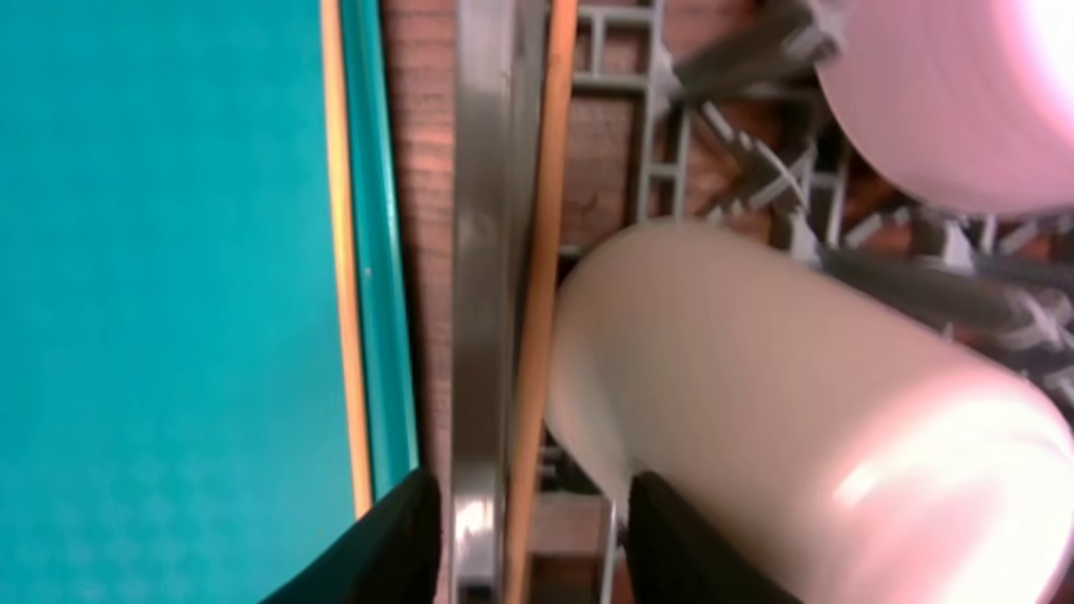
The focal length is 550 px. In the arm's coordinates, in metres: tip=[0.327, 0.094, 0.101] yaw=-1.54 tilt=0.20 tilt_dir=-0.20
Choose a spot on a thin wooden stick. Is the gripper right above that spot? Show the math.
Thin wooden stick: pixel (554, 210)
Where the gripper would land: (523, 384)
Offset right in the image ≈ 0.008 m
Offset up in the image ≈ 0.045 m
Image right, in the arm's axes = (cos(yaw), sin(yaw)) = (cos(-1.54), sin(-1.54)) = (0.031, -1.000)
Image up, in the arm's axes = (-sin(yaw), cos(yaw)) = (1.000, 0.031)
Move = offset right · image right + offset up · image up = 0.008 · (0.031, -1.000) + 0.045 · (1.000, 0.031) = (0.045, -0.007) m
Goal = tip + move = (0.327, 0.094) + (0.045, -0.007) = (0.372, 0.087) m
Distance to move = √(0.045² + (-0.007)²) = 0.046 m
Lined up (within 0.02 m)? 0.046 ≥ 0.02, so no
